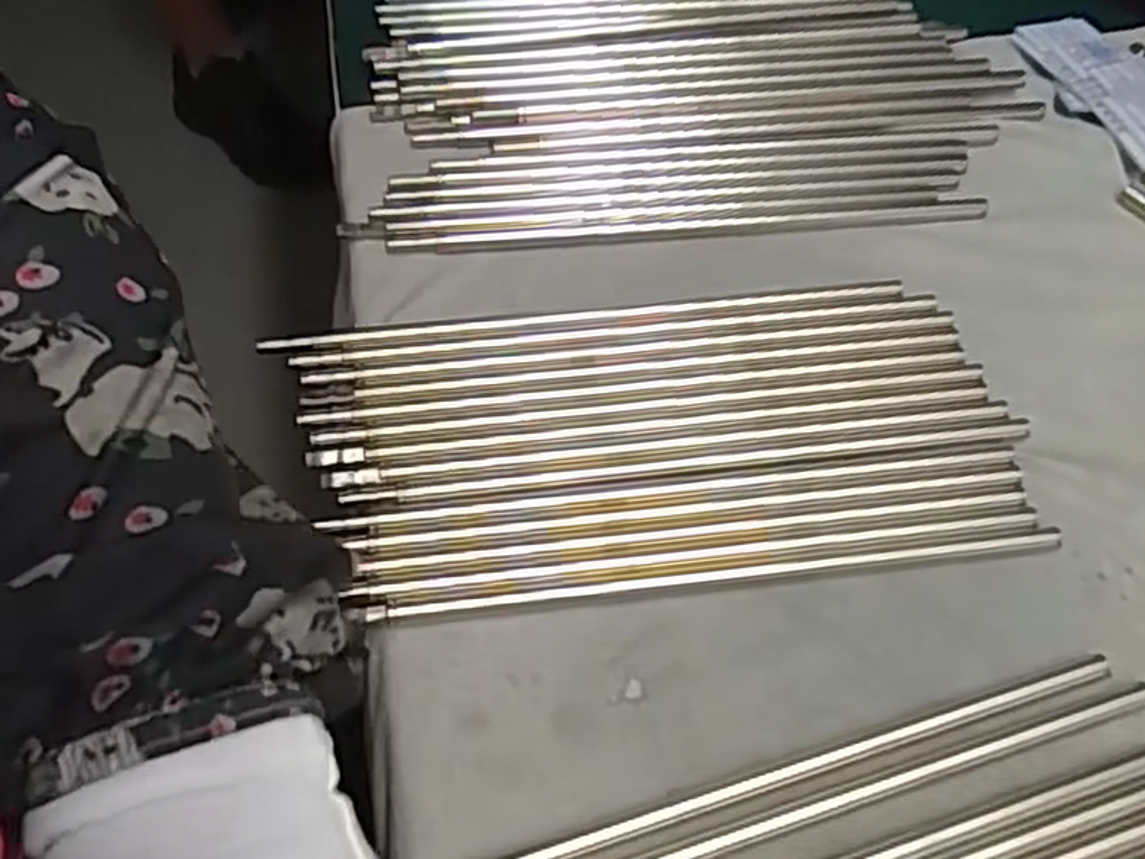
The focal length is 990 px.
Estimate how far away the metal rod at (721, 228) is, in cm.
38.9
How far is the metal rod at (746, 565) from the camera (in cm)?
31.7
